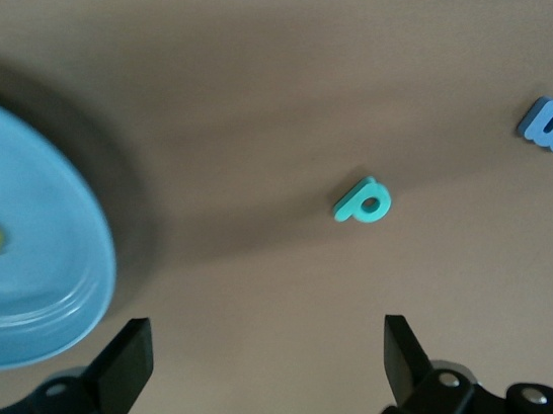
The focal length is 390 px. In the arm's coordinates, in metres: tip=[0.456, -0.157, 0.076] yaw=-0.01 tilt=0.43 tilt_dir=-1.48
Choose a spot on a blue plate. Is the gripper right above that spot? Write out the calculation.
Blue plate: pixel (41, 295)
Where the gripper would land: (270, 210)
Error right in the picture: about -0.150 m
Error up in the picture: about -0.053 m
Picture right, in the arm's axes = (cos(yaw), sin(yaw)) = (cos(-0.01), sin(-0.01)) = (1.000, -0.010)
Picture up, in the arm's axes = (-sin(yaw), cos(yaw)) = (0.010, 1.000)
Move = error right * picture right + error up * picture up = -0.150 * (1.000, -0.010) + (-0.053) * (0.010, 1.000) = (-0.151, -0.051) m
Target = tip + move = (0.456, -0.157) + (-0.151, -0.051) = (0.305, -0.208) m
Length of the move = sqrt((-0.151)^2 + (-0.051)^2) = 0.159 m
Lined up (within 0.02 m)? 0.159 >= 0.02, so no
